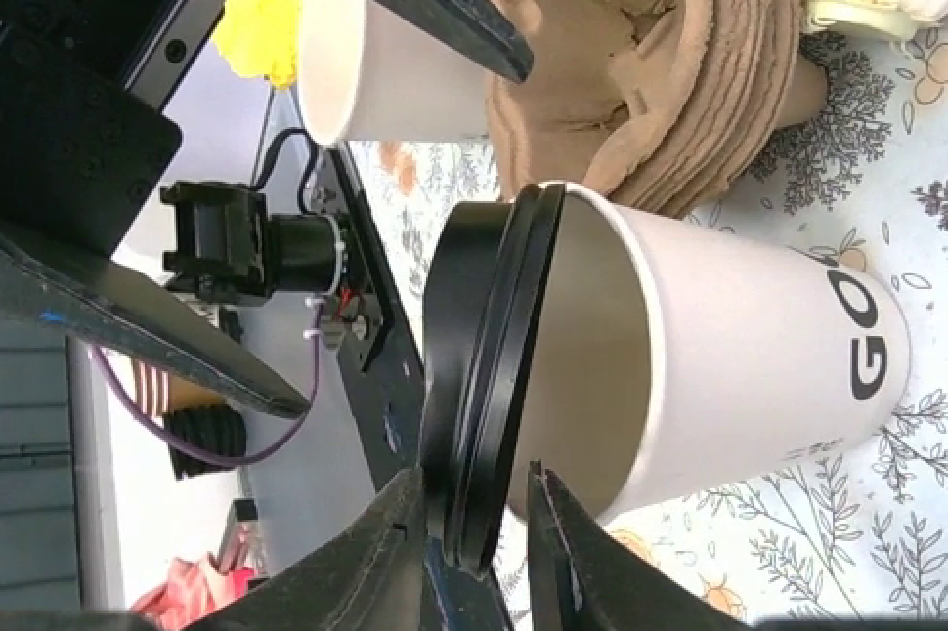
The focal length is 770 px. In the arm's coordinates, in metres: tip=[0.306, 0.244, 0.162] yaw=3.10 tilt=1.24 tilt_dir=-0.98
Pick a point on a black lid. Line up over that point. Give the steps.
Black lid: pixel (493, 252)
Spot straight below the gripper: (625, 475)
Error right in the picture: about -0.002 m
Error up in the picture: about 0.046 m
Picture right, in the arm's axes = (cos(yaw), sin(yaw)) = (cos(3.10), sin(3.10)) = (-0.999, 0.042)
Picture up, in the arm's axes = (-sin(yaw), cos(yaw)) = (-0.042, -0.999)
Move = error right * picture right + error up * picture up = -0.002 * (-0.999, 0.042) + 0.046 * (-0.042, -0.999) = (0.000, -0.046) m
Target = tip + move = (0.306, 0.244) + (0.000, -0.046) = (0.306, 0.198) m
Length of the move = sqrt(0.000^2 + (-0.046)^2) = 0.046 m
Lined up to begin with (within 0.02 m)? 0.046 >= 0.02, so no
